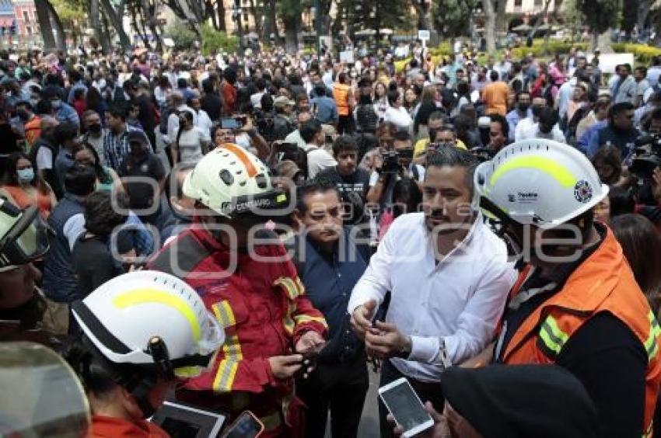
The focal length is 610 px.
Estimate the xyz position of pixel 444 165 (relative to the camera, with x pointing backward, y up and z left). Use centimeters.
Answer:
(-270, 24, -50)

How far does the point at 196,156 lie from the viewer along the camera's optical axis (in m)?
8.27

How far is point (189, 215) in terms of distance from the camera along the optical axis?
3.77 metres

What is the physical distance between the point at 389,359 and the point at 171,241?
3.75ft

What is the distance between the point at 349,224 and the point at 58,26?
39441 mm

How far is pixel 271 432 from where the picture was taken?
2.69 meters

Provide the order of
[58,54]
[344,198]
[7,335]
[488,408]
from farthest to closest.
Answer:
1. [58,54]
2. [344,198]
3. [7,335]
4. [488,408]

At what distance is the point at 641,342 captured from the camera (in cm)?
181

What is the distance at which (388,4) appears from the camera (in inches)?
1678

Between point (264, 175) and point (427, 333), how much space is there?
0.98 m

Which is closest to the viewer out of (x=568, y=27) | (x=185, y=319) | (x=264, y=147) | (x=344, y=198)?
(x=185, y=319)

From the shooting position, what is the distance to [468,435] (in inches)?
62.5

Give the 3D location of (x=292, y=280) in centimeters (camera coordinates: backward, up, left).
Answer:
(-276, -28, 17)

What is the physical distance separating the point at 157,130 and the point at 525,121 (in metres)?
6.85

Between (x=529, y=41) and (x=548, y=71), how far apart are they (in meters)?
21.2

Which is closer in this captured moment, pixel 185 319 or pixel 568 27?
pixel 185 319

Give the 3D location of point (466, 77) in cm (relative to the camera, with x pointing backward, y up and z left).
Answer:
(-1548, 358, -342)

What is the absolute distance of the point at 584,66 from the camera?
15492 millimetres

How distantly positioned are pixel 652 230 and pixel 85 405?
257cm

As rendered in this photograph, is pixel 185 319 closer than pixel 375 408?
Yes

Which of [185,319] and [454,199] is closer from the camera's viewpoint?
[185,319]

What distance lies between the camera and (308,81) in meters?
15.8

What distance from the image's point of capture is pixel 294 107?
1023 centimetres
